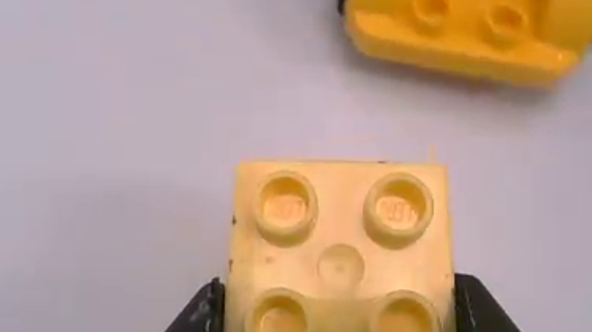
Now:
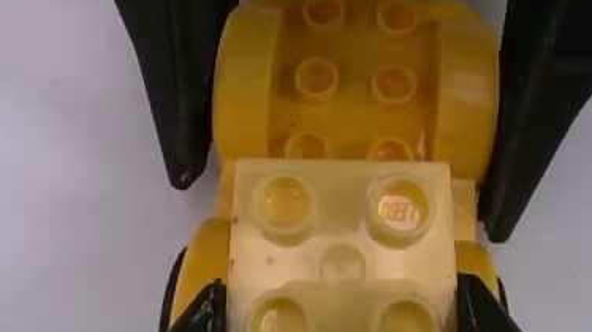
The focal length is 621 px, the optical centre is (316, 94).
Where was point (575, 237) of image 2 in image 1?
out of view
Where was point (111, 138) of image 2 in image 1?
out of view
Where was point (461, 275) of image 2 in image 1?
on the gripper
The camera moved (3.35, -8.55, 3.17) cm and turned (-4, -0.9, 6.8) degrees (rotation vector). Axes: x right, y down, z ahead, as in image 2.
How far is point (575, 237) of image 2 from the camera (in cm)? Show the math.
Match in image 1: out of view, so can't triangulate
Depth ≈ 13.7 cm
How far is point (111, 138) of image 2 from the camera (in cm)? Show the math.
Match in image 1: out of view, so can't triangulate
Depth ≈ 14.9 cm
